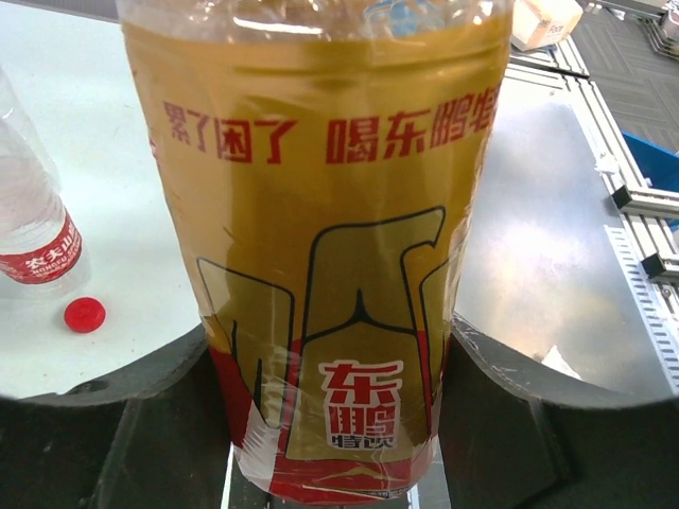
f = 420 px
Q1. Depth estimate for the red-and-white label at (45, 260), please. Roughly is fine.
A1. 13 in

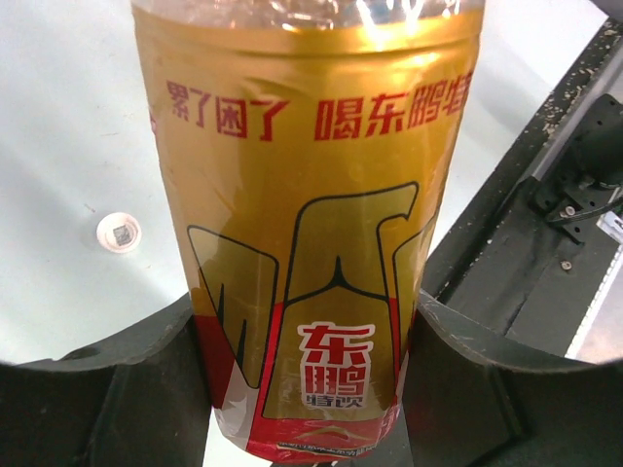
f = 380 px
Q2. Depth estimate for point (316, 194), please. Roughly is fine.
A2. 3 in

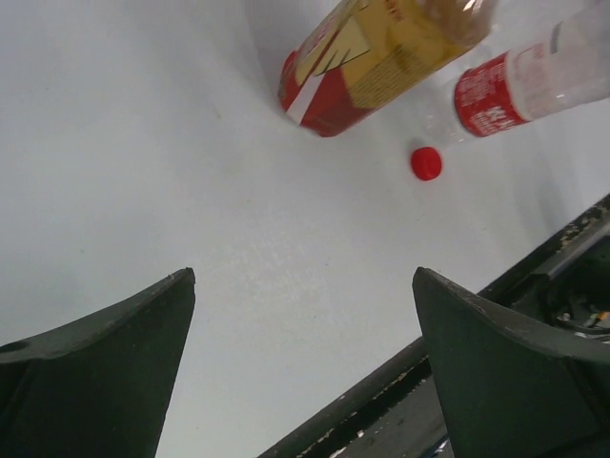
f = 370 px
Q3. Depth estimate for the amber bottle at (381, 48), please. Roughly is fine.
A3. 8 in

